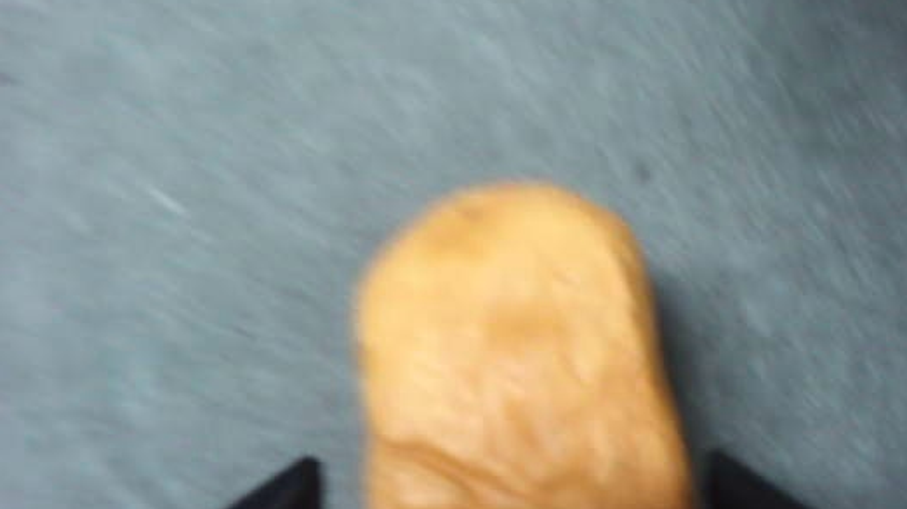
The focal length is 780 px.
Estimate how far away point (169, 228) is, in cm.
16.0
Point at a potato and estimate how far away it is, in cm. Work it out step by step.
Position in the image: (530, 454)
Endpoints: (366, 477), (681, 437)
Apparent span = √((681 − 366)² + (477 − 437)²) = 318 px
Real span ≈ 4.4 cm
Distance from the camera = focal length × real span / apparent span = 780 × 4.4 / 318 = 10.8 cm
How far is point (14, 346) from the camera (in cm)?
15.4
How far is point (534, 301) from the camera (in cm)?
10.8
